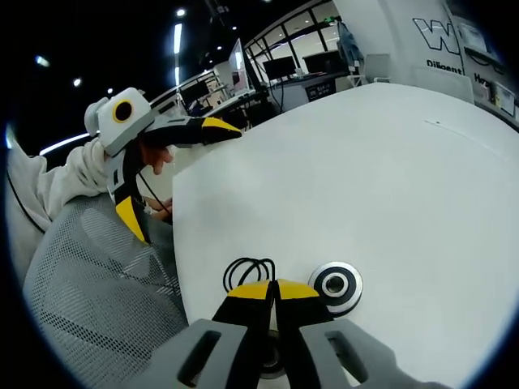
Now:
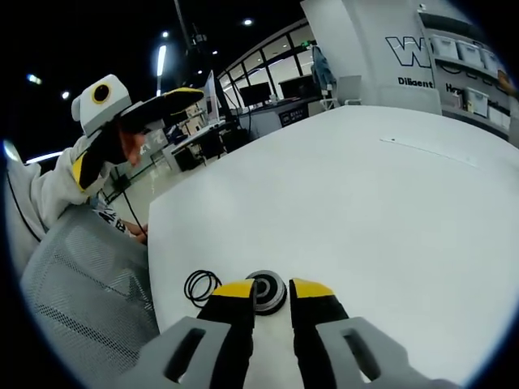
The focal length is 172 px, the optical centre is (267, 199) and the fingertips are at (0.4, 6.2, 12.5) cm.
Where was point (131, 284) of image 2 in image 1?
[152, 265]
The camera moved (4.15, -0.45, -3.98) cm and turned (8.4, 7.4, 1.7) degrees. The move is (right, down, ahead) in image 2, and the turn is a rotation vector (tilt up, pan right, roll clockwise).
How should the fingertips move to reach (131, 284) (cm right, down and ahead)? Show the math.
In image 1: (152, 265)
Lens distortion: too large to triangulate
Depth by eye ≈ 18.0 cm
Right of the camera ≈ -21.2 cm
Down from the camera ≈ 13.4 cm
Offset = (right, down, depth) - fingertips = (-21.2, 13.4, 18.0) - (0.4, 6.2, 12.5) = (-21.6, 7.2, 5.5) cm
Between the fingers? no
